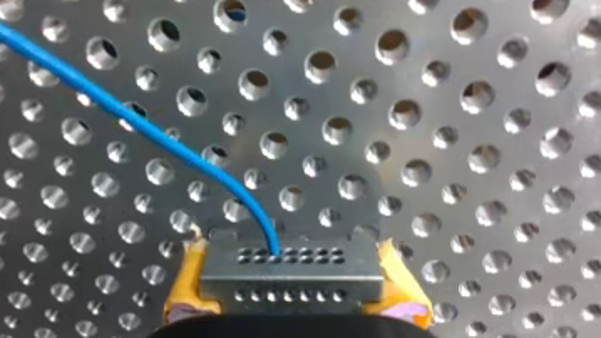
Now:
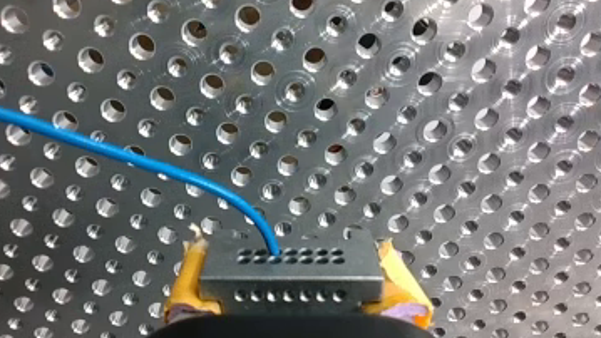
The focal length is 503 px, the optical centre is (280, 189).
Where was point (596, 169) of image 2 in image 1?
out of view
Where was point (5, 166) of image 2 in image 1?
[291, 114]
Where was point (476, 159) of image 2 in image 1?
out of view
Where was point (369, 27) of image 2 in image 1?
out of view
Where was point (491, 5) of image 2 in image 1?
out of view
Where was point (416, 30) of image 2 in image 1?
out of view
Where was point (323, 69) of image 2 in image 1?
out of view
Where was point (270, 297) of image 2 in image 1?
moved
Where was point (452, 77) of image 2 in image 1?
out of view
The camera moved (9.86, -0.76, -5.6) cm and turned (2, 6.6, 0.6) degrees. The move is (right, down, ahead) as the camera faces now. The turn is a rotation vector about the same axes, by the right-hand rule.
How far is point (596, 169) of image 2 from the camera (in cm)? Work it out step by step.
Match in image 1: out of view, so can't triangulate
Depth by eye ≈ 21.2 cm
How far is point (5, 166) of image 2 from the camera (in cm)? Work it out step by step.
Match in image 1: (291, 114)
Lens distortion: small
Without the rotation = (291, 114) rotated by (-2, -6.6, -0.6) degrees = (232, 132)
Parallax in x = 232 − 5 = 227 px
Pixels from centre = 232 − 280 = -48 px
Depth = (focal length × move right − pixels from centre × move ahead) ÷ parallax = (503 × 9.86 − (-48) × (-5.6)) ÷ 227 = (4959.58 − 268.8) ÷ 227 = 4690.78 ÷ 227 = 20.7 cm
